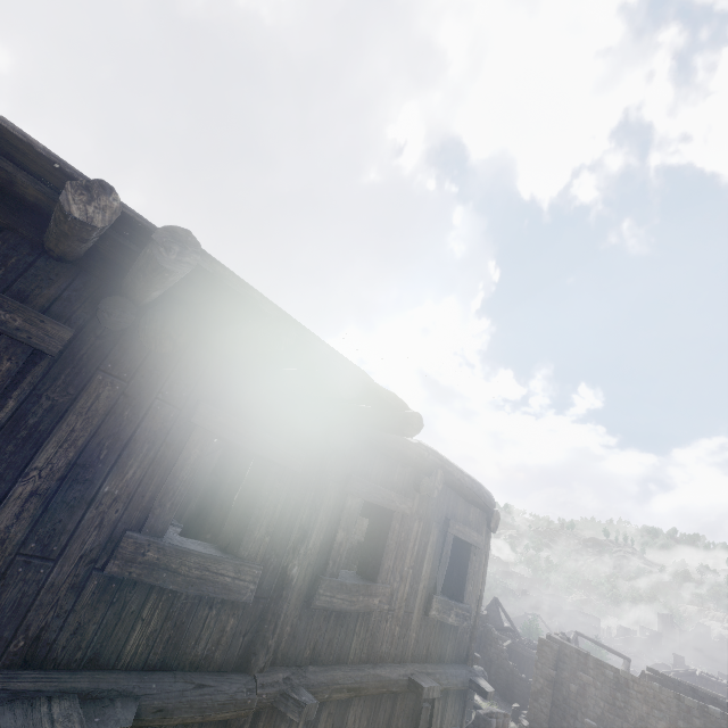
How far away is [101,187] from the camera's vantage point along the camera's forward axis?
179 centimetres

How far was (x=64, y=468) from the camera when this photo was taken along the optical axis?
259 cm

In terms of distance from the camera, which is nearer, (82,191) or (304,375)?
(82,191)

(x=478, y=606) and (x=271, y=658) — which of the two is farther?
(x=478, y=606)

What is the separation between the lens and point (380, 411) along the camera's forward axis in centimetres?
350

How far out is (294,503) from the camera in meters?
3.94

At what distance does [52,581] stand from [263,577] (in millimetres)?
1717

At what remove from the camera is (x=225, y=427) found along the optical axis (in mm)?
3369

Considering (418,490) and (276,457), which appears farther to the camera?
(418,490)

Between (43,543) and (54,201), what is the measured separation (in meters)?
2.22

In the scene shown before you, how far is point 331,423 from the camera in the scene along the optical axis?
171 inches

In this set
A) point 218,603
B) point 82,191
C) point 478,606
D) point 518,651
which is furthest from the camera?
point 518,651

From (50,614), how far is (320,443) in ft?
8.36

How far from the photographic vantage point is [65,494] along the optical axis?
2574mm

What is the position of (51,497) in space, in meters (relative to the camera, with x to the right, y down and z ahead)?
(-2.16, 0.93, 2.52)

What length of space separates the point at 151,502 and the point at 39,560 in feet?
2.35

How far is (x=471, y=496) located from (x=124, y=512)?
17.8ft

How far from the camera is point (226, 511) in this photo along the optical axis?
18.0 feet

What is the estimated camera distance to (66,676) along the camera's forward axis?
2.45 meters

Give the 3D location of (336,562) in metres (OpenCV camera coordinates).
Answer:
(-0.32, 2.31, 4.23)

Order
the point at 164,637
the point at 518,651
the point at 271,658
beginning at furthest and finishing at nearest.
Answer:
the point at 518,651
the point at 271,658
the point at 164,637

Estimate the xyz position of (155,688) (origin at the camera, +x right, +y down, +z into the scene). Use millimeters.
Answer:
(-1589, 2473, 2771)

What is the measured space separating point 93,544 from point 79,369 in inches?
50.8
